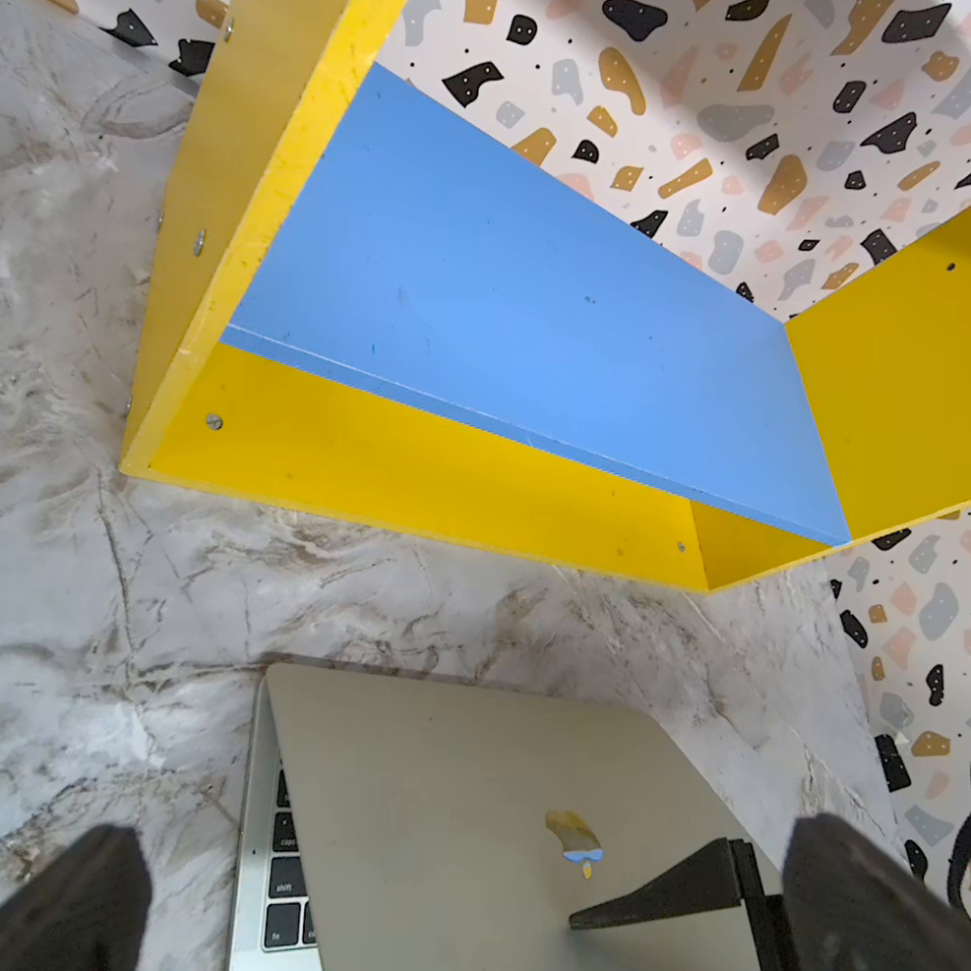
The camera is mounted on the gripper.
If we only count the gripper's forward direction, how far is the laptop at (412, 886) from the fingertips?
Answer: 0.112 meters ahead.
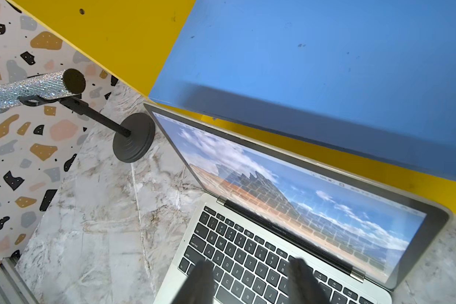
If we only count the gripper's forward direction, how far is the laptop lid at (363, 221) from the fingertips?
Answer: 0.089 meters ahead.
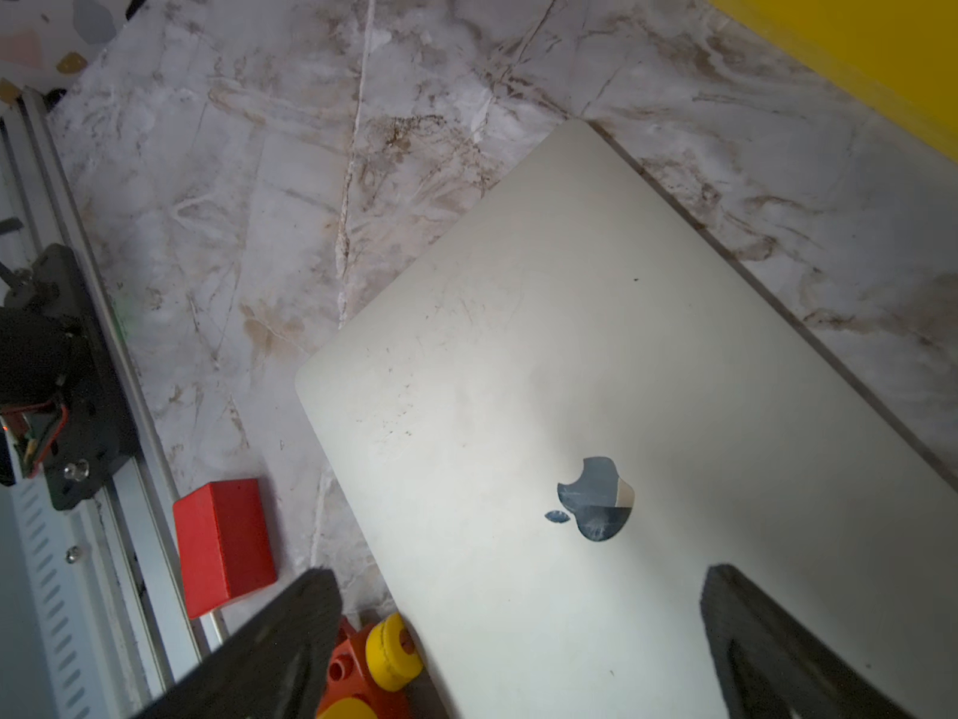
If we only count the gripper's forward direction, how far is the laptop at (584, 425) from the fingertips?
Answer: 0.095 meters ahead.
